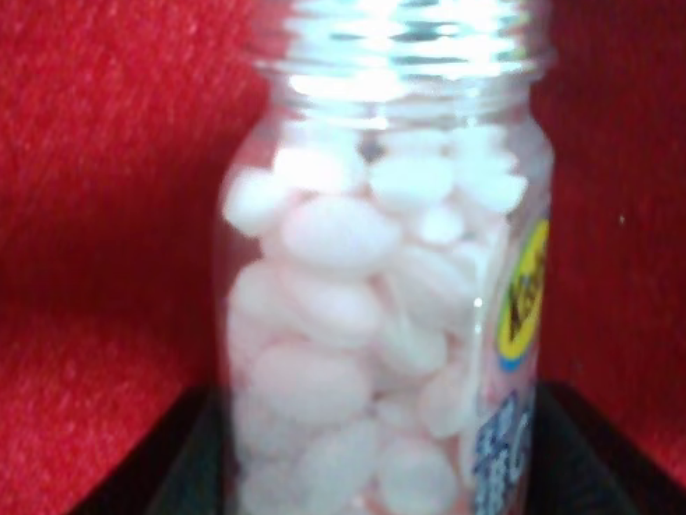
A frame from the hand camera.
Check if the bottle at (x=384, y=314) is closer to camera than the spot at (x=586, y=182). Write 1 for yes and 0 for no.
1
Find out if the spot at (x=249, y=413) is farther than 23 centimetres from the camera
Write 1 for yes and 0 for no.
0
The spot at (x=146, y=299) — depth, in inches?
I'd say 4.7 inches.
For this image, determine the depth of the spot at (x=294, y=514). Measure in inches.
3.9 inches from the camera.
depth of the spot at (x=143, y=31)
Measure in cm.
Roughly 10.7 centimetres from the viewpoint.
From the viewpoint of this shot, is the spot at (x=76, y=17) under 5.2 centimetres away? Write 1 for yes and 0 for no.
0
